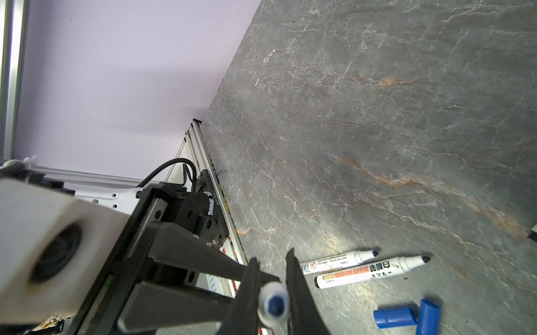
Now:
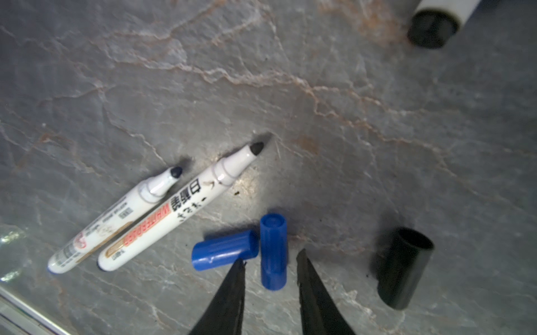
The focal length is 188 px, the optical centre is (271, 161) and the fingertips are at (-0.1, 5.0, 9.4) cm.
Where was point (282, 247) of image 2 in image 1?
[435, 326]
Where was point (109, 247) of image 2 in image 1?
[326, 275]
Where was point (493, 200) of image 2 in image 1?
out of view
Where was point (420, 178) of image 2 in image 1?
out of view
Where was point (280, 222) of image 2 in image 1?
[435, 308]
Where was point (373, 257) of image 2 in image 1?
out of view
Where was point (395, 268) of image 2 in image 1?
out of view
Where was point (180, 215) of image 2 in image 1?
[373, 275]
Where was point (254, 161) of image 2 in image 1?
[422, 265]
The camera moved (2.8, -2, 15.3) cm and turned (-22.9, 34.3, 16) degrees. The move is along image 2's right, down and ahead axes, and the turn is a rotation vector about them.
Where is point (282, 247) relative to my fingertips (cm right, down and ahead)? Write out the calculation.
In image 1: (435, 326)
Lens distortion: small, but non-square pixels can throw off triangulation
Depth by eye ≈ 9.0 cm
Right of the camera ≈ 0.5 cm
Down from the camera ≈ 3.9 cm
Offset = (right, down, depth) − fingertips = (0.5, 3.9, 9.0) − (-0.1, 5.0, 9.4) = (0.6, -1.1, -0.4) cm
Between the fingers? maybe
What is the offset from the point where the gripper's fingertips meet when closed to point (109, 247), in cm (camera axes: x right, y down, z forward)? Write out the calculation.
In image 1: (326, 275)
Lens distortion: small
With the camera's turn undone = (326, 275) rotated by (22.9, -34.3, -16) degrees = (226, 185)
Parallax in x = 226 − 109 = 117 px
Pixels from centre = 226 − 271 = -45 px
Depth = (focal length × move right − pixels from centre × move ahead) ÷ parallax = (188 × 2.8 − (-45) × 15.3) ÷ 117 = (526.4 − (-688.5)) ÷ 117 = 1214.9 ÷ 117 = 10.4 cm
Right of the camera ≈ -9.0 cm
Down from the camera ≈ 4.4 cm
Offset = (right, down, depth) − fingertips = (-9.0, 4.4, 10.4) − (-0.1, 5.0, 9.4) = (-8.9, -0.6, 1.0) cm
Between the fingers? no
